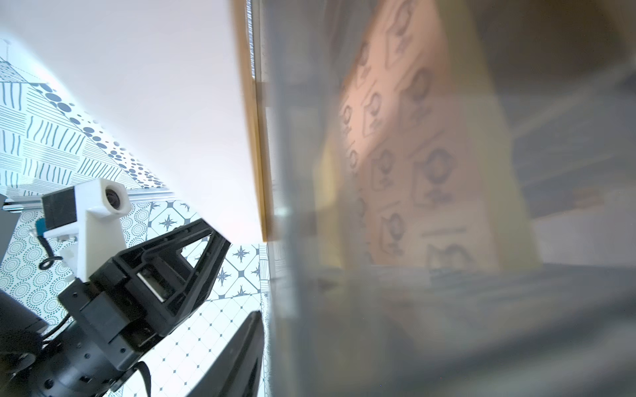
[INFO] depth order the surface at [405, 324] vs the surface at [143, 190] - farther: The surface at [143, 190]
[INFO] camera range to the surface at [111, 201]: 0.206 meters
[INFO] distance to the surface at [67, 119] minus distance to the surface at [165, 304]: 0.268 meters
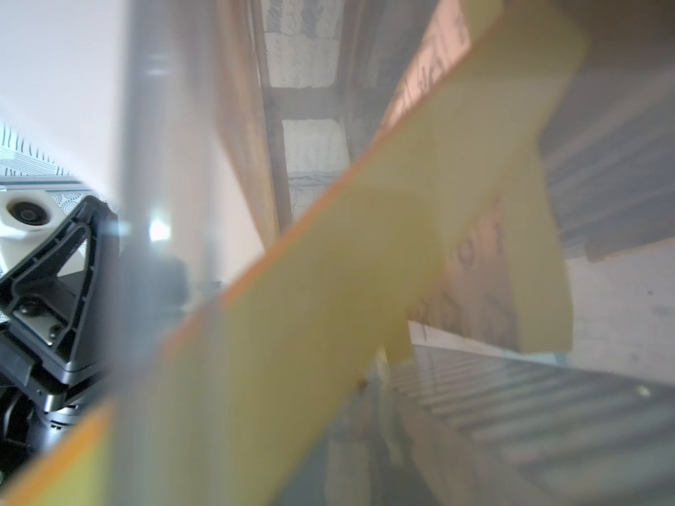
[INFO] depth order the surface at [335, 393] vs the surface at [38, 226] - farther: The surface at [38, 226]
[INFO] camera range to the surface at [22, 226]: 0.192 meters
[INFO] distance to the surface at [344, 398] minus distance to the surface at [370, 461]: 0.092 meters
